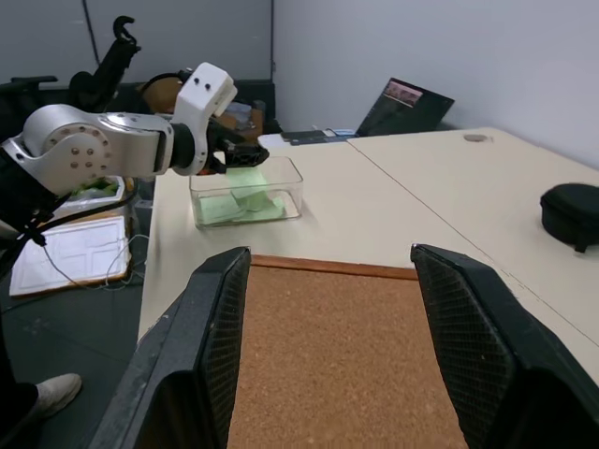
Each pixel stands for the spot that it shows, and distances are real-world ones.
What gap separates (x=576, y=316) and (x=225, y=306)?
39.1 centimetres

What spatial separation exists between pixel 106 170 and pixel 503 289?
1.083 ft

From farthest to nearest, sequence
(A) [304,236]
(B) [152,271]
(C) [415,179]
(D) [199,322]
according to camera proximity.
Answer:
(C) [415,179] → (A) [304,236] → (B) [152,271] → (D) [199,322]

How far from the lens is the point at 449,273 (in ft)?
0.26

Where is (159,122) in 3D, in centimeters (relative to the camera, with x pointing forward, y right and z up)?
(35.7, -13.2, 10.1)

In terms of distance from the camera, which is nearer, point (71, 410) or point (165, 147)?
point (165, 147)

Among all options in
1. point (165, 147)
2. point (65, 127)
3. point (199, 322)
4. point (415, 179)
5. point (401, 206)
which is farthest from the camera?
point (415, 179)

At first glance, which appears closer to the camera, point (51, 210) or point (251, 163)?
point (51, 210)

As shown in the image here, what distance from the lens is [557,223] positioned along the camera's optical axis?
17.33 inches

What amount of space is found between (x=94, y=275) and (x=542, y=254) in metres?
1.42

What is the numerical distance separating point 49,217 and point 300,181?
0.28 m

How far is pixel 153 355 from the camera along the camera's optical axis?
0.198 feet

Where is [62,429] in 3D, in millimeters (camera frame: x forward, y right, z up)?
(959, -612, -536)

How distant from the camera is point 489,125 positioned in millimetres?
842

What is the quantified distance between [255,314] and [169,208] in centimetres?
25.6

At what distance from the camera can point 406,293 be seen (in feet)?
1.17

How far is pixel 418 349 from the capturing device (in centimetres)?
29.6

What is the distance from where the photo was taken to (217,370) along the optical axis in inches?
2.59

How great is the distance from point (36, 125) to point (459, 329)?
1.106ft

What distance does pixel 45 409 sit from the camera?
3.203 feet

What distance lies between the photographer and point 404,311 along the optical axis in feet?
1.10

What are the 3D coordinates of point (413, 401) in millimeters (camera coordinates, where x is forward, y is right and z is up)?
(257, 83, -123)
